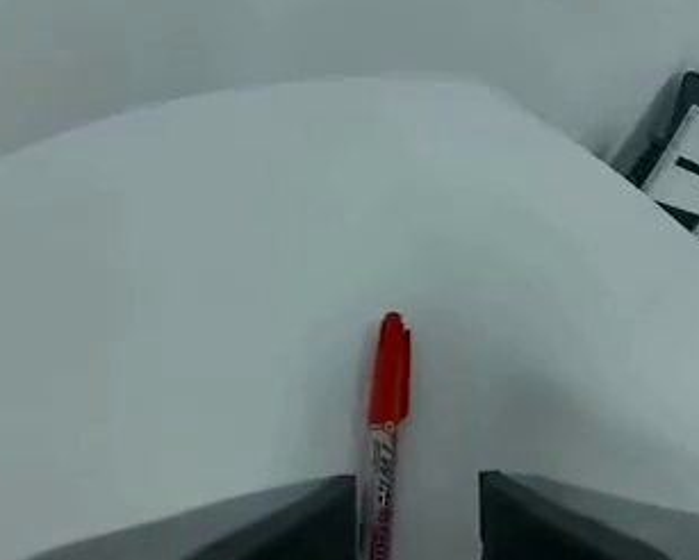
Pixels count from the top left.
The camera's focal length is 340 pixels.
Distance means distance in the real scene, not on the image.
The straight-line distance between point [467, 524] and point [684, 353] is one hundred ninety-five millimetres.
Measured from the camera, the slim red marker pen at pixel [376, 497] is one hundred two millimetres away.
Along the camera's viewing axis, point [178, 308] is one hundred fifty-three millimetres out.
